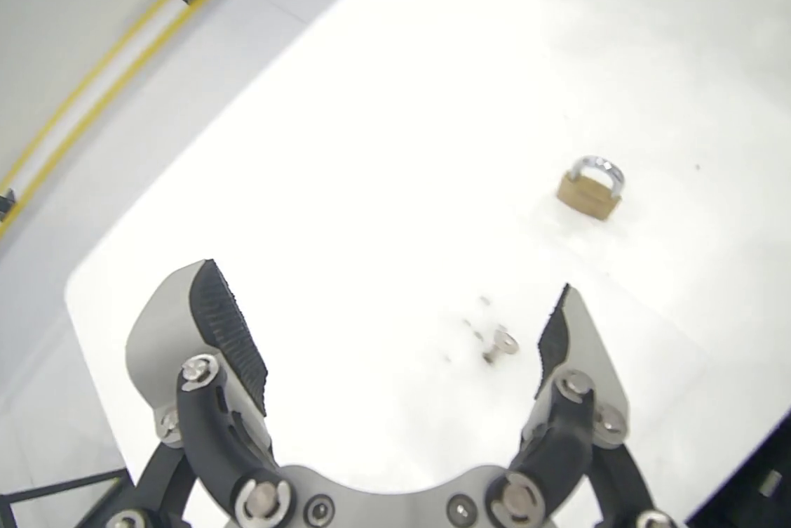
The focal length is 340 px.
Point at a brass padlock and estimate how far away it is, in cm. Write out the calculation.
Pixel: (580, 193)
Opposite edges: (566, 173), (620, 197)
Size in the image = √((620 − 566)² + (197 − 173)²) = 59 px
Physical size ≈ 4.1 cm
Depth = focal length × physical size / size in the image = 340 × 4.1 / 59 = 23.6 cm
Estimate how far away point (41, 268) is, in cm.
139.6
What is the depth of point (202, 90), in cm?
134.4
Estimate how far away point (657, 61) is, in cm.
28.8
